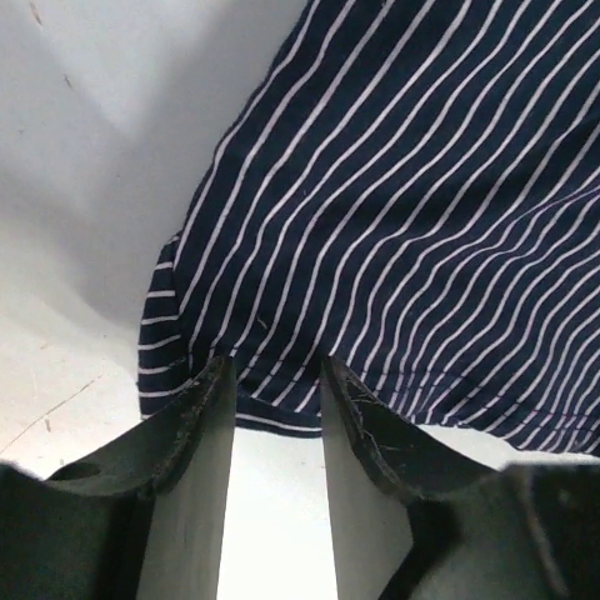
Input: Distance of the striped underwear near (496, 219) from the gripper fingertips in centimeters? Digits only.
Output: 7.0
